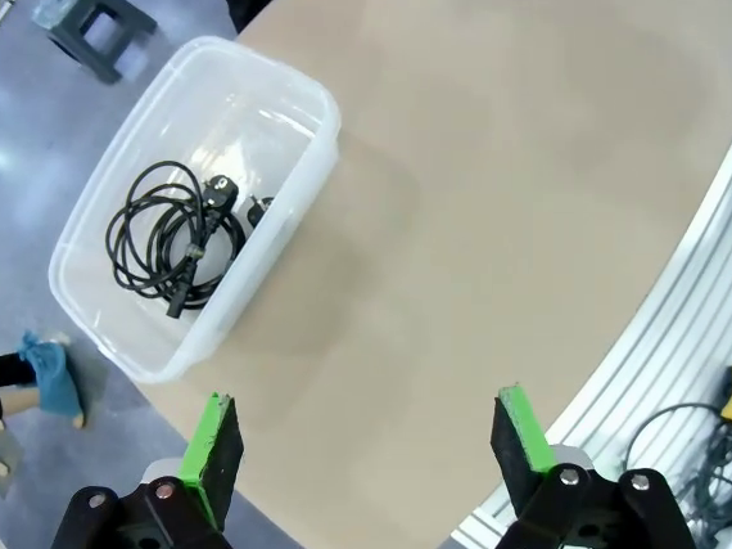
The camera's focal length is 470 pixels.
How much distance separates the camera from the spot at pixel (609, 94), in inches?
around 18.8 in

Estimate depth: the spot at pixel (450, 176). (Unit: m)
around 0.497 m

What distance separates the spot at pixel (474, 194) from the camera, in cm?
around 49.1 cm

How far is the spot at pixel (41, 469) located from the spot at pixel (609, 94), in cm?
around 226.7 cm

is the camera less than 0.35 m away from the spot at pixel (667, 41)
no

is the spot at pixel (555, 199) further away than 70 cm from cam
no

